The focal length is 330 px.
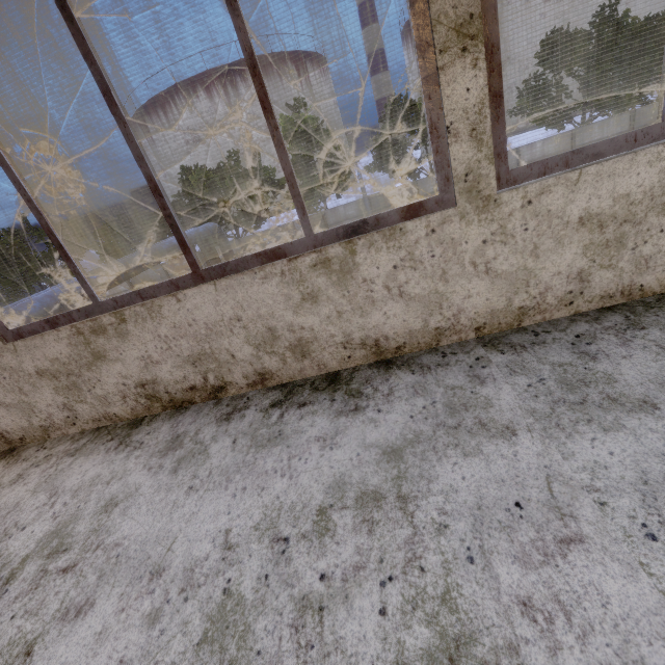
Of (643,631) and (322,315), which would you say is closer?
(643,631)

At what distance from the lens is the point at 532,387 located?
157cm

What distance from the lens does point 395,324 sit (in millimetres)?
2049

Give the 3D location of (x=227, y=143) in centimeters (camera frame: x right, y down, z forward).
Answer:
(-2357, -4215, 7431)

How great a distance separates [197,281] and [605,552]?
2122 millimetres

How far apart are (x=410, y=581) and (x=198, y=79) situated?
91019mm

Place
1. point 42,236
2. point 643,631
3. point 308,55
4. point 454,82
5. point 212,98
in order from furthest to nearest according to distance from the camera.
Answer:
point 308,55 → point 212,98 → point 42,236 → point 454,82 → point 643,631

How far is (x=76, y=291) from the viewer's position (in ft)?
26.0

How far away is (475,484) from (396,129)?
27.2 m

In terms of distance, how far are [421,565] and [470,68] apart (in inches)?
78.0

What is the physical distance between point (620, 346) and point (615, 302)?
1.48ft

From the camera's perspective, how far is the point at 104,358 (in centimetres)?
226

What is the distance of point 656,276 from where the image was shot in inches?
72.8

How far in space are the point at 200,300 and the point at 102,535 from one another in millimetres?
1275

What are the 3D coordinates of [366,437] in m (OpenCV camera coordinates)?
(0.16, 0.51, 1.61)

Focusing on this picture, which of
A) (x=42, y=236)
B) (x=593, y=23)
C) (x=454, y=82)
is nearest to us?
(x=454, y=82)

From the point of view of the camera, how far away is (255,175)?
26.4 metres

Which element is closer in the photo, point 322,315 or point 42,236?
point 322,315

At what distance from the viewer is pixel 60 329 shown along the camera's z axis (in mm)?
2170

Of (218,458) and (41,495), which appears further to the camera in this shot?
(41,495)

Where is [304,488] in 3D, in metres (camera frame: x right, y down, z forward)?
(-0.12, 0.68, 1.46)

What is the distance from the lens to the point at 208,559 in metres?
1.30

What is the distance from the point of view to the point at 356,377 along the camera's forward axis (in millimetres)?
2076
